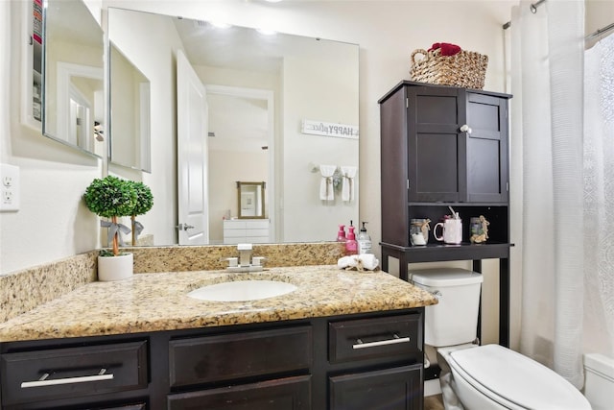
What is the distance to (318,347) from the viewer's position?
2.95 ft

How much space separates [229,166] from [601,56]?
1972 millimetres

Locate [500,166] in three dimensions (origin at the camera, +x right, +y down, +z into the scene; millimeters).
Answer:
(1038, -206, 1538)

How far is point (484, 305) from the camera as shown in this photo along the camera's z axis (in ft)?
6.09

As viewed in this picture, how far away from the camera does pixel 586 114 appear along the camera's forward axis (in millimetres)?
1466

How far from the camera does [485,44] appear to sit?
5.98 feet

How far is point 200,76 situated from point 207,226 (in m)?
0.75

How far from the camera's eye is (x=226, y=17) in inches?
57.0

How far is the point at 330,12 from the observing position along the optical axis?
1.58m

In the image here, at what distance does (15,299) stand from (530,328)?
2229mm

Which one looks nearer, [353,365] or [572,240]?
[353,365]

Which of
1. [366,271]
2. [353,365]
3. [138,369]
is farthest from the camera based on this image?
[366,271]

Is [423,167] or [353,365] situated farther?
[423,167]

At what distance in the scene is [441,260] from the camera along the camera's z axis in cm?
143

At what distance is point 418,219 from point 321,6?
1.29 m

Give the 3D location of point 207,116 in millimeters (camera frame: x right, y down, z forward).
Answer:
(-493, -438, 1421)

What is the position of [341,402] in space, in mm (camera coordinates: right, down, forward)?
(108, 627, 908)

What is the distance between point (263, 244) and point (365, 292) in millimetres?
622

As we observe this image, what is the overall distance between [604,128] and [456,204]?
82 cm

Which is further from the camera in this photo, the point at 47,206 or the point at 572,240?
the point at 572,240

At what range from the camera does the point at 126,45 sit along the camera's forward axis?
1340mm

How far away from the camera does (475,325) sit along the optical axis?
1.53 m

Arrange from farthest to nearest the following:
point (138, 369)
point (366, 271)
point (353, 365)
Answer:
point (366, 271) → point (353, 365) → point (138, 369)
